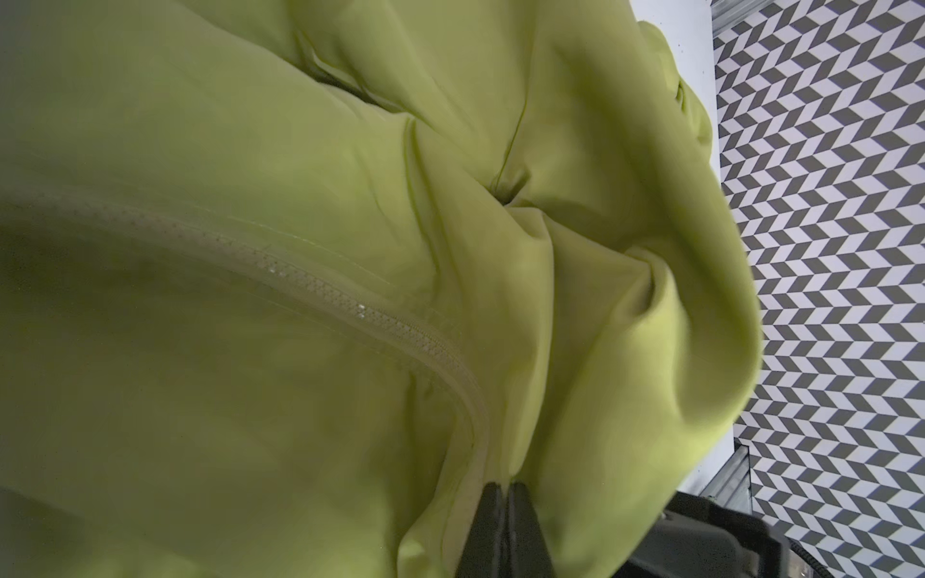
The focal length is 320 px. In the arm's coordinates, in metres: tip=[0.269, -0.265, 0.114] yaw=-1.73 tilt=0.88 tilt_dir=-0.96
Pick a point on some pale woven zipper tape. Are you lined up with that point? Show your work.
Pale woven zipper tape: pixel (350, 305)
Where the gripper would land if lowered straight down: (402, 452)
Offset right in the image: about -0.024 m
Offset up in the image: about 0.056 m
Image right, in the arm's axes = (cos(yaw), sin(yaw)) = (cos(-1.73), sin(-1.73)) = (-0.159, -0.987)
Image up, in the arm's axes = (-sin(yaw), cos(yaw)) = (0.987, -0.159)
Move = offset right * image right + offset up * image up = -0.024 * (-0.159, -0.987) + 0.056 * (0.987, -0.159) = (0.059, 0.015) m
Goal = tip + move = (0.269, -0.265) + (0.059, 0.015) = (0.328, -0.250) m
Distance to move = sqrt(0.059^2 + 0.015^2) = 0.061 m
Lined up (within 0.02 m)? 0.061 >= 0.02, so no
